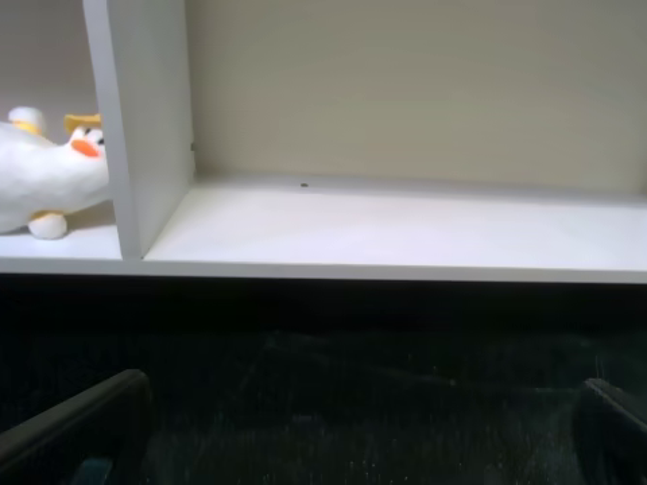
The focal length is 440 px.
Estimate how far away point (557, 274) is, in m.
0.338
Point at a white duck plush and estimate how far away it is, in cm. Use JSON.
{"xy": [16, 181], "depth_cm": 28.6}
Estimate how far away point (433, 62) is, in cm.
44.9
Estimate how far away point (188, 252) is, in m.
0.307
